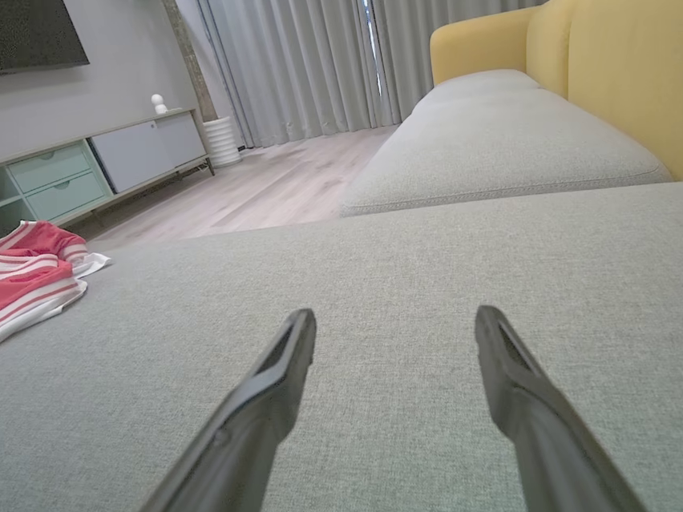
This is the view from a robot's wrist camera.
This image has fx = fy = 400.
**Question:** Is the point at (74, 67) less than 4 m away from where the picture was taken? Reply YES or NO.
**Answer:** YES

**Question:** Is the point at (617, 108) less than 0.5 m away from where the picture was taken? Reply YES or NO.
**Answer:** NO

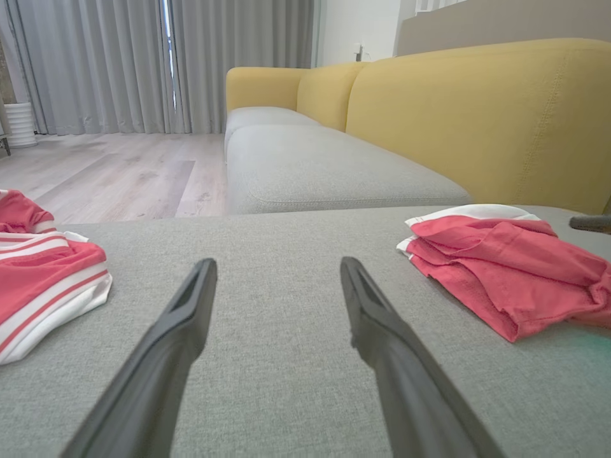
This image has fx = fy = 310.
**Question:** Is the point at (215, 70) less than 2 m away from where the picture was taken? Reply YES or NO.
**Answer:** NO

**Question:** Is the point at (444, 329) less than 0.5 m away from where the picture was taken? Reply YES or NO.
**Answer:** YES

